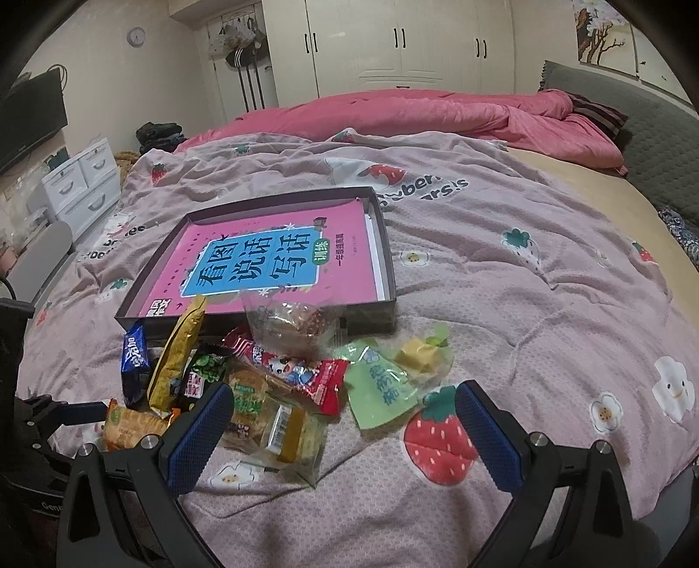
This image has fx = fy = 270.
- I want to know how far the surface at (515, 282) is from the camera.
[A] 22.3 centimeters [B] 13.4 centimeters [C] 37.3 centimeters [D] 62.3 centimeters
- [A]
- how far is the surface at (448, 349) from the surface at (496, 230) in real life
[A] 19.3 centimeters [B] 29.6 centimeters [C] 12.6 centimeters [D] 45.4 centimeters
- [A]
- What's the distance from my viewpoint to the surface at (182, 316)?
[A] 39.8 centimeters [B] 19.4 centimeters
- [B]
